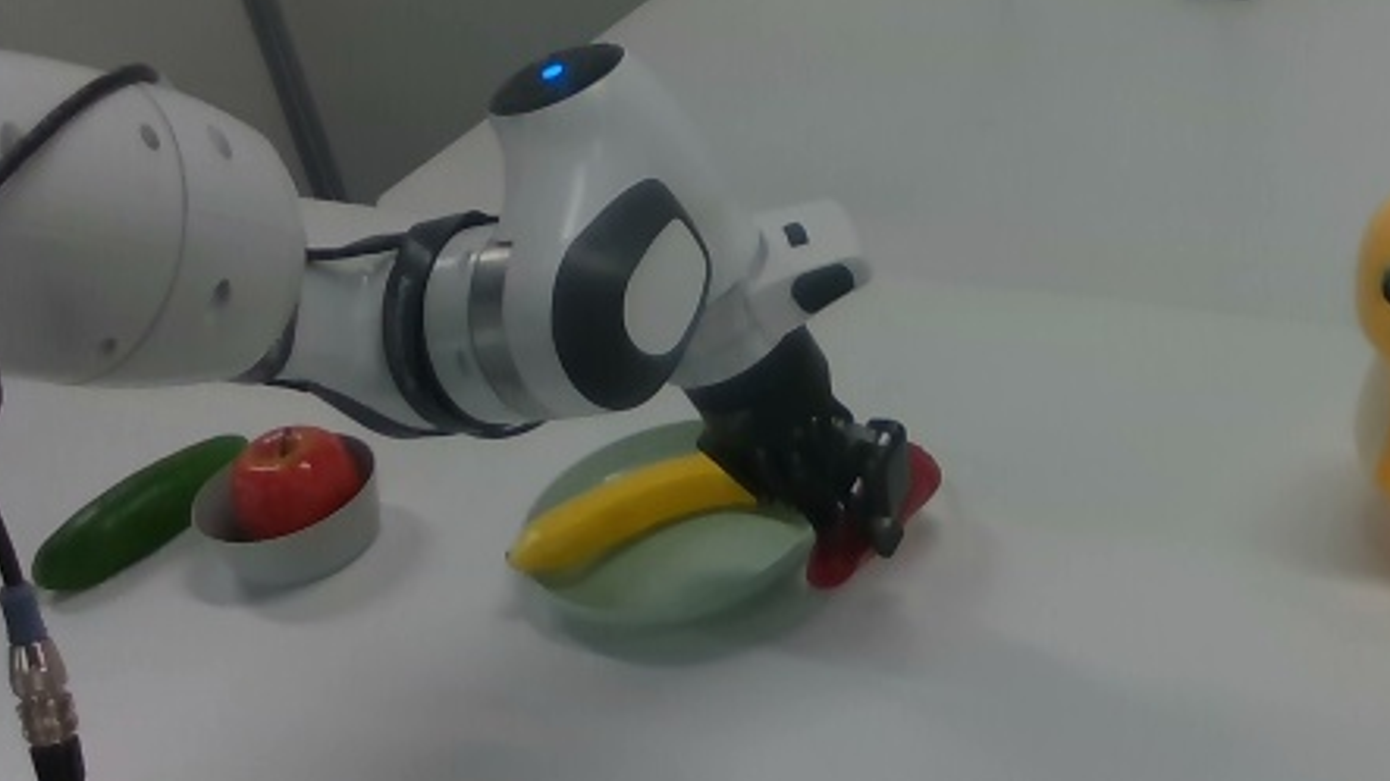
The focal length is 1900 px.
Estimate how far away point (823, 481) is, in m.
1.056
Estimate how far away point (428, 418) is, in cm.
90.1
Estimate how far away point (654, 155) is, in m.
0.901
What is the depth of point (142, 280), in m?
0.630
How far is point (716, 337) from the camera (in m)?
0.961
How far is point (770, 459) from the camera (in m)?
1.062
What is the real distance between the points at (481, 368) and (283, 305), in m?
0.180
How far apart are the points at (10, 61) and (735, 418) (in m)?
0.451
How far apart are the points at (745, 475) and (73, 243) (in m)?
0.530
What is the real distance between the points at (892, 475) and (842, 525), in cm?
10.3
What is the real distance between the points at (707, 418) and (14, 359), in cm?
43.5
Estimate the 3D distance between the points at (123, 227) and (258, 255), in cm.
5.4
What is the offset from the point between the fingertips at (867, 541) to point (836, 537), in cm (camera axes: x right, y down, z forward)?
-1.9, -0.1, 0.5
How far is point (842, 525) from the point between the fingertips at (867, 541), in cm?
2.0
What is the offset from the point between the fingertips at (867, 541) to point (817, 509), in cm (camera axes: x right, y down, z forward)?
-2.9, -1.9, -1.1
